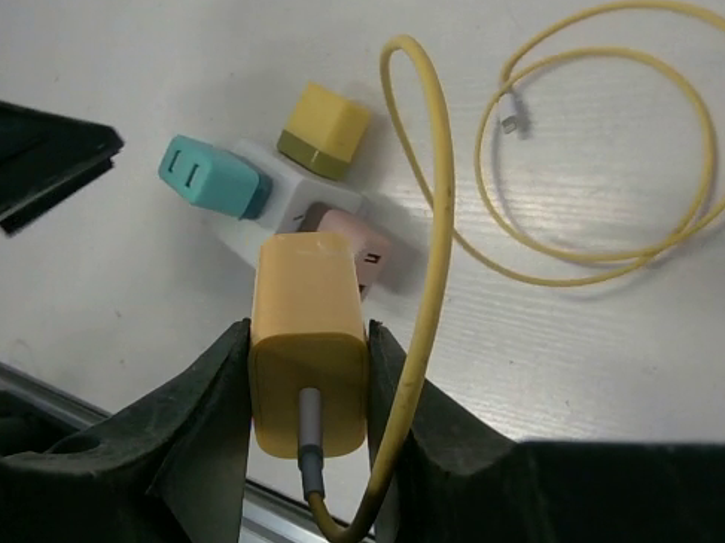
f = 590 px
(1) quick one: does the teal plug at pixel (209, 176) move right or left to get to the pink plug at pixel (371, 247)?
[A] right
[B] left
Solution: A
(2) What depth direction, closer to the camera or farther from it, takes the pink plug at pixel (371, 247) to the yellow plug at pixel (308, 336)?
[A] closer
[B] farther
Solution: A
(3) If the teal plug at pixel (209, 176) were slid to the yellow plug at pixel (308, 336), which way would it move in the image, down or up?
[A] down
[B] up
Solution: A
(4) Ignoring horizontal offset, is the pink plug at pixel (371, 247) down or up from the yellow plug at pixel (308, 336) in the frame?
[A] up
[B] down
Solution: A
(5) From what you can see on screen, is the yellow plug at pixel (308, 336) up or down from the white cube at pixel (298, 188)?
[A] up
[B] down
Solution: B
